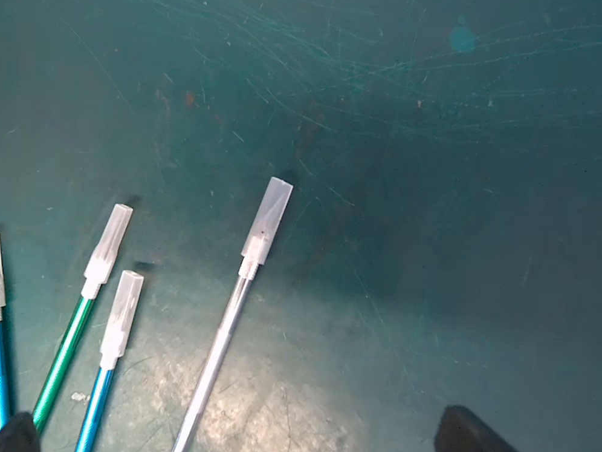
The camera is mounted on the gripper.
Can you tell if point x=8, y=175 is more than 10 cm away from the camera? Yes.
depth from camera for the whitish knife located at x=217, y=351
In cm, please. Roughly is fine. 21 cm.
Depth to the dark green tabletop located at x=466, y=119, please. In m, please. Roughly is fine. 0.22 m.
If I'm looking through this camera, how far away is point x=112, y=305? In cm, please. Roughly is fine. 21 cm.
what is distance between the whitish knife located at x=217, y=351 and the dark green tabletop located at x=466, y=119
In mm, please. 164 mm.
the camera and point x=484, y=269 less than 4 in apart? No.
